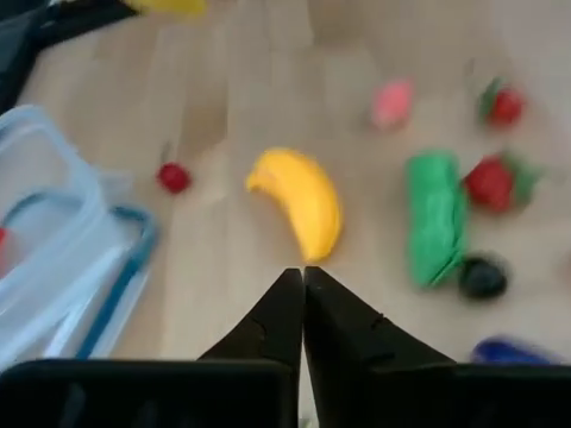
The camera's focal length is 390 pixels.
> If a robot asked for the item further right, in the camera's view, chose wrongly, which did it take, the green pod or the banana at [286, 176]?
the banana
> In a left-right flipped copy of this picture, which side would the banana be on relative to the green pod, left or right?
right
